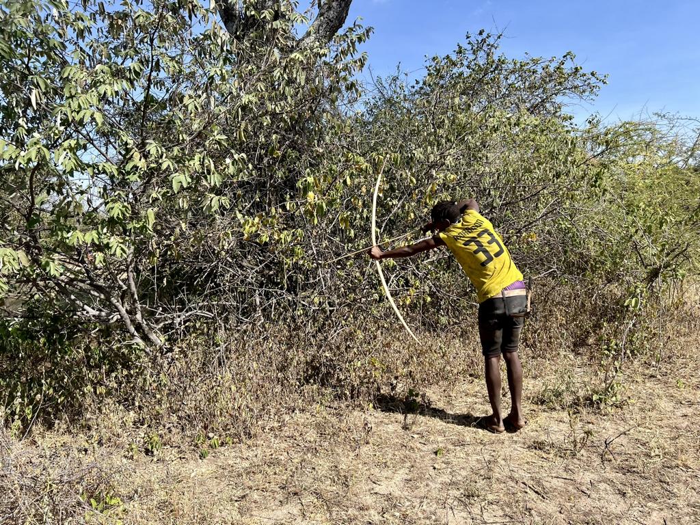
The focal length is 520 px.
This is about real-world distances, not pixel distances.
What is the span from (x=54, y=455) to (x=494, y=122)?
15.9 ft

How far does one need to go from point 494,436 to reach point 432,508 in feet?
3.39

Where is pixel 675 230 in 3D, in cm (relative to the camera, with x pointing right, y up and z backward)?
(343, 33, -550)

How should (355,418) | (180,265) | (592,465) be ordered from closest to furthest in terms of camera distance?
1. (592,465)
2. (355,418)
3. (180,265)

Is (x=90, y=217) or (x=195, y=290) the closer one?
(x=90, y=217)

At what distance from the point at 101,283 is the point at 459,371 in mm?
3135

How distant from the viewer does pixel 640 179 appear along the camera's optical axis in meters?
6.20

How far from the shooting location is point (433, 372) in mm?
4648

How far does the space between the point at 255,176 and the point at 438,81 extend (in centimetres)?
277

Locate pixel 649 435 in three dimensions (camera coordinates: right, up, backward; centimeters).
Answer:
(206, -119, -359)

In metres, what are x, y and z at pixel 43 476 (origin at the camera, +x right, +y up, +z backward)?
(-1.58, -1.10, -2.68)

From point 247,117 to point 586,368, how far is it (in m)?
3.87

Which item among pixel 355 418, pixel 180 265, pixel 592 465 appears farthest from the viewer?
pixel 180 265

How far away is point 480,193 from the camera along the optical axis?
5.95 m

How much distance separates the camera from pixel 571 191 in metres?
5.55

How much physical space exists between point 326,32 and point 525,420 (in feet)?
16.9

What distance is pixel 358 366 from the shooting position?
4.34 meters

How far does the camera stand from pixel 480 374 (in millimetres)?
4789

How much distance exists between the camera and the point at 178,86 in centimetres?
414

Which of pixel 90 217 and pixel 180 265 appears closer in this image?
pixel 90 217

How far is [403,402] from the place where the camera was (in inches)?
166

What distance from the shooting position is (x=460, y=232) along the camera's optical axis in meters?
3.75

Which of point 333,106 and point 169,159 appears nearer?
point 169,159
